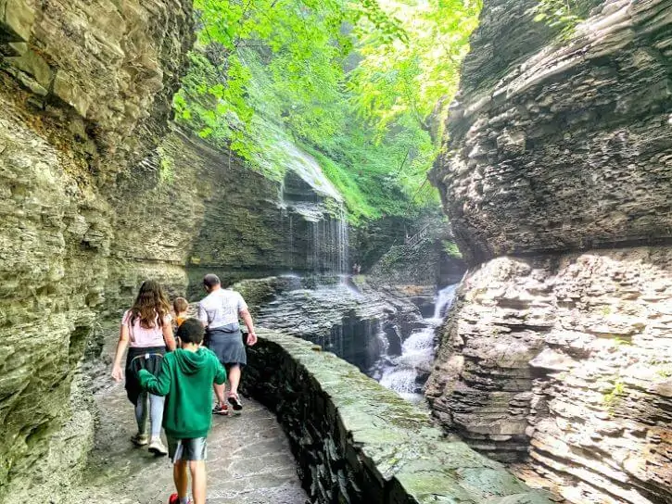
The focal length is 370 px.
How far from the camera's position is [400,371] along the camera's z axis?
1512 cm

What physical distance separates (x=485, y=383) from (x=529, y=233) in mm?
4617

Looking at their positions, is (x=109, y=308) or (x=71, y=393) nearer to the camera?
(x=71, y=393)

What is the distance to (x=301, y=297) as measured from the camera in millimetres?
14744

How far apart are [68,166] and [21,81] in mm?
608

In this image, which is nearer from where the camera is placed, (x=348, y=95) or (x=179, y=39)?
(x=179, y=39)

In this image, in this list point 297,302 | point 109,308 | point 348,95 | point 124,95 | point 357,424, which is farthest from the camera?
point 348,95

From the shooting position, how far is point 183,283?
1133cm

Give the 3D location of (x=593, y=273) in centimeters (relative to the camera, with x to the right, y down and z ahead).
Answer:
(638, 54, 924)

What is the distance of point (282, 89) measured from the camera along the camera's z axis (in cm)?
1692

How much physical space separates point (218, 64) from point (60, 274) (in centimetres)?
1235

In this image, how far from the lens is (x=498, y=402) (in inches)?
372

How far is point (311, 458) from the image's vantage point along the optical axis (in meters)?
3.39

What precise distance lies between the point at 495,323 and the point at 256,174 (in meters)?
9.49

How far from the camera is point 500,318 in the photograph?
10433 mm

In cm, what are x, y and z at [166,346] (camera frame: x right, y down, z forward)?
(-176, 98, 387)

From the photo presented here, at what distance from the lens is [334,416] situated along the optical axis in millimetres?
3043

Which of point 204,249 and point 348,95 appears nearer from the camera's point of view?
point 204,249

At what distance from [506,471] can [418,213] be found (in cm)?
2253

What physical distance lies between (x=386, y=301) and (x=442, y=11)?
12122 millimetres

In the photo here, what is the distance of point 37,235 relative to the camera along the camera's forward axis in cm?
215

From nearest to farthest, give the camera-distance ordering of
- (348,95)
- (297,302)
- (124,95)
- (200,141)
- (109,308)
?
(124,95) < (109,308) < (200,141) < (297,302) < (348,95)

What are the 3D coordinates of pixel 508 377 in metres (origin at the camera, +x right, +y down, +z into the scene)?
(4.43, 3.23, 9.59)
